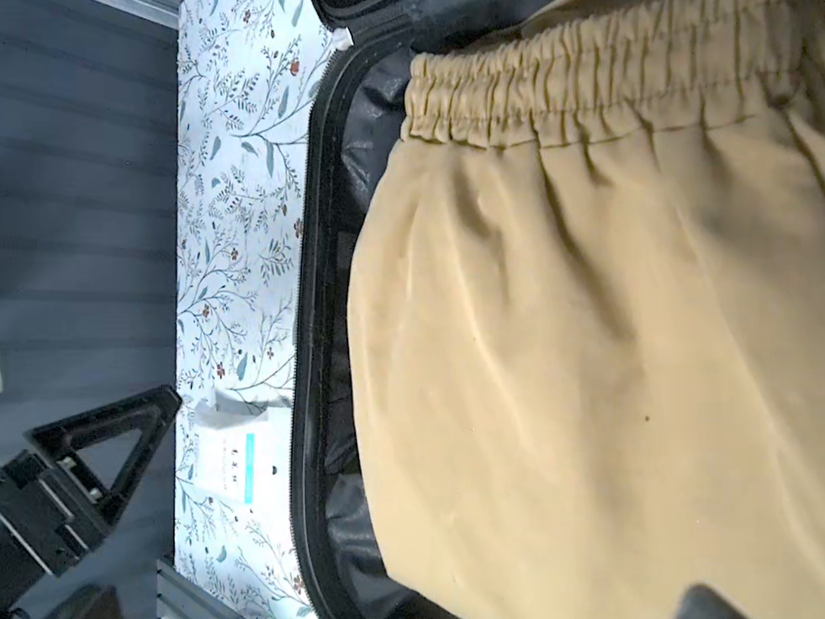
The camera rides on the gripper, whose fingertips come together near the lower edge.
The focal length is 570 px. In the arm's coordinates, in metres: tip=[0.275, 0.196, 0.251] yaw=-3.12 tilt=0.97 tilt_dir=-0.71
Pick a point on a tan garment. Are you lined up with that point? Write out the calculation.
Tan garment: pixel (658, 400)
Spot straight below the gripper: (701, 486)
Gap right in the picture ≈ -0.012 m
Gap up in the picture ≈ 0.026 m
Picture right, in the arm's axes = (cos(yaw), sin(yaw)) = (cos(-3.12), sin(-3.12)) = (-1.000, -0.022)
Picture up, in the arm's axes = (-sin(yaw), cos(yaw)) = (0.022, -1.000)
Move = gap right * picture right + gap up * picture up = -0.012 * (-1.000, -0.022) + 0.026 * (0.022, -1.000) = (0.013, -0.026) m
Goal = tip + move = (0.275, 0.196) + (0.013, -0.026) = (0.288, 0.170) m
Distance to move = sqrt(0.013^2 + (-0.026)^2) = 0.029 m
Lined up (within 0.02 m)? 0.029 >= 0.02, so no
